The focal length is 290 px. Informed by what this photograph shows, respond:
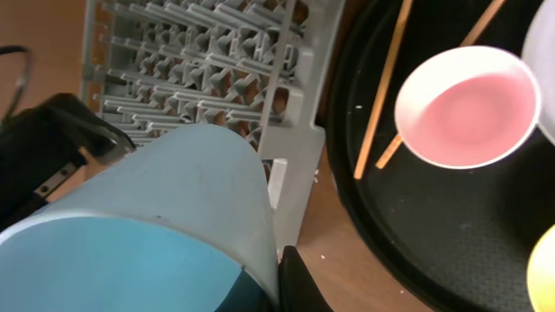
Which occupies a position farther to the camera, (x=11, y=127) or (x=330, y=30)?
(x=330, y=30)

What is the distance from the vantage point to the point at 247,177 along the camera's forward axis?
0.324ft

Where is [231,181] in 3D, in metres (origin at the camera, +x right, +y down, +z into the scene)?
(-0.014, 0.008, 0.088)

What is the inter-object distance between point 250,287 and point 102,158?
0.729 ft

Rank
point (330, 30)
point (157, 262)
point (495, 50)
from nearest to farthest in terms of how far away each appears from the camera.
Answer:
point (157, 262) → point (495, 50) → point (330, 30)

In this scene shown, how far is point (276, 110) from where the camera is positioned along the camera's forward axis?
29.3 cm

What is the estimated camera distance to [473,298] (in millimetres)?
252

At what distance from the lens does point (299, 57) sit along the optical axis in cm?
28.0

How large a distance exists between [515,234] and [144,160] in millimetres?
281

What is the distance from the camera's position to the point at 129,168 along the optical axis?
2.96 inches

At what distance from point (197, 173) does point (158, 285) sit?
0.187 ft

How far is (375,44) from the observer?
297mm

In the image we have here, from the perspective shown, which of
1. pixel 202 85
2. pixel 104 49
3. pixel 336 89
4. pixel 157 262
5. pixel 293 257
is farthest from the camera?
pixel 104 49

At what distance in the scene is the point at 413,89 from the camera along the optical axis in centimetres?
20.5

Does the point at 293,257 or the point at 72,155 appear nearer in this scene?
the point at 293,257

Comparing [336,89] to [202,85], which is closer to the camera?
[336,89]

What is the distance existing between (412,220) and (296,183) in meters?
0.12

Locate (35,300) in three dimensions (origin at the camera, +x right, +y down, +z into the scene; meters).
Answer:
(-0.066, 0.040, 0.079)

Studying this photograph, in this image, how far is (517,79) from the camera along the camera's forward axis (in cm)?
17.3

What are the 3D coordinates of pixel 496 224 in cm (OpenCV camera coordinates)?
(18.1, 5.7, 24.2)

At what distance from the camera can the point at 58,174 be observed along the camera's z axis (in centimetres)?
23.7

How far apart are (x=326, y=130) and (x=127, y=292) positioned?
252 mm

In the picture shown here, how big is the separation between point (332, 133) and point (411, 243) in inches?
5.28
